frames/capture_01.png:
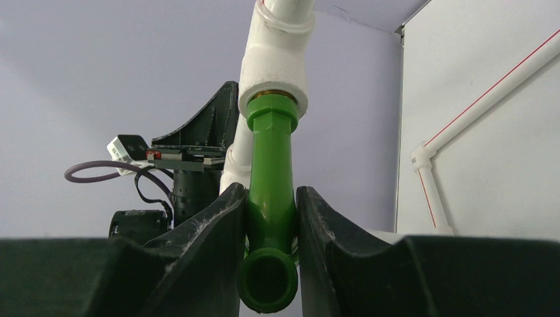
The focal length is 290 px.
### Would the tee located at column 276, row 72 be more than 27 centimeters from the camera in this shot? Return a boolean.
False

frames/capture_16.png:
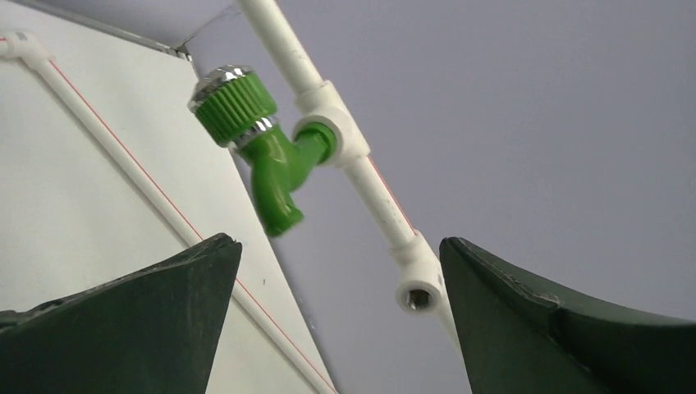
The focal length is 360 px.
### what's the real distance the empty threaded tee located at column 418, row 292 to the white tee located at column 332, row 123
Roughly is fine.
15 centimeters.

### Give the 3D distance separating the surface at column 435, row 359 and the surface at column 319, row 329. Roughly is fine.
25 centimeters.

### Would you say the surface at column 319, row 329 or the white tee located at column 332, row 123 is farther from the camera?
The surface at column 319, row 329.

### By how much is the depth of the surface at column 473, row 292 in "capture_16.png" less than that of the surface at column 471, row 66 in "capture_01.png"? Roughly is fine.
37 centimeters.

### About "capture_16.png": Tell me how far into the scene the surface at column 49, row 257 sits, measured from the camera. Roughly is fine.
40 centimeters.

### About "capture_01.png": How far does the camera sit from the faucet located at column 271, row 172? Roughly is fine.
12 centimeters.

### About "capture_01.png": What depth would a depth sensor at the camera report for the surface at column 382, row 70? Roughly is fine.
75 centimeters.

